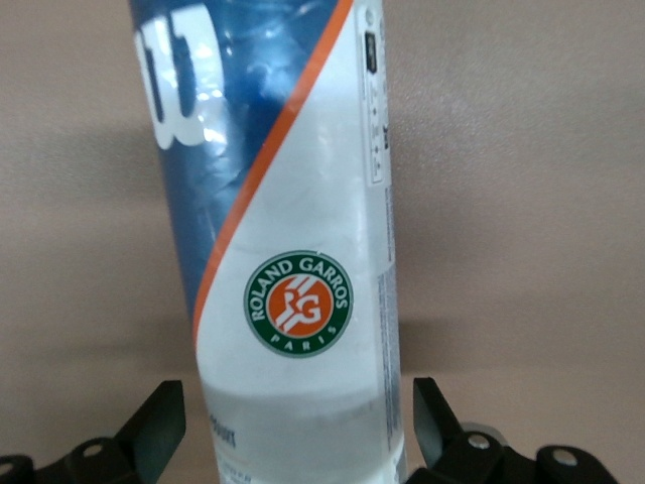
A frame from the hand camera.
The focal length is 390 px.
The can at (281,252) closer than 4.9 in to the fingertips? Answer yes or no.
yes

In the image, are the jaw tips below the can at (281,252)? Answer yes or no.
yes

